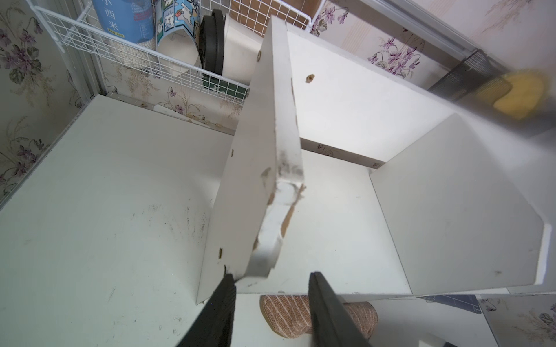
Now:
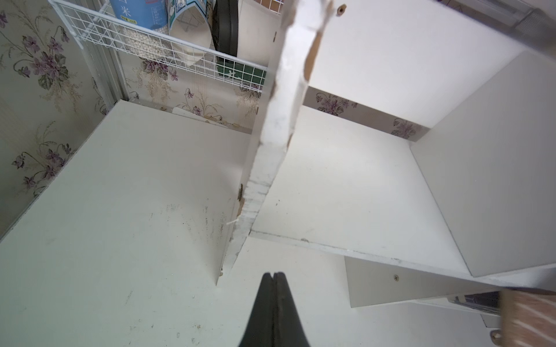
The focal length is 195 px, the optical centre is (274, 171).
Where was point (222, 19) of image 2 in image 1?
[209, 41]
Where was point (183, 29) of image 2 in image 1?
[170, 43]
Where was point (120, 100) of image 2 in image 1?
[97, 94]
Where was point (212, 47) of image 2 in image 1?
[198, 63]
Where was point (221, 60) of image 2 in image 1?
[206, 76]
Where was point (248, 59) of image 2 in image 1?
[232, 78]
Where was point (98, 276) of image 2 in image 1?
[79, 275]
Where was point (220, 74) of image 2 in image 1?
[205, 87]
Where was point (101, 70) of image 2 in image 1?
[77, 63]
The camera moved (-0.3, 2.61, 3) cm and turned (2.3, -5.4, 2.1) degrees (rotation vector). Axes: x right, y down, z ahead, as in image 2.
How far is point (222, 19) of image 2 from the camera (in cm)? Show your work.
Match in image 1: (209, 41)
Lens distortion: small, but non-square pixels can throw off triangulation
Depth by eye ≈ 22.8 cm
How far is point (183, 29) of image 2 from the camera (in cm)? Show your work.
Match in image 1: (170, 43)
Lens distortion: small, but non-square pixels can throw off triangulation
Depth by eye ≈ 22.8 cm
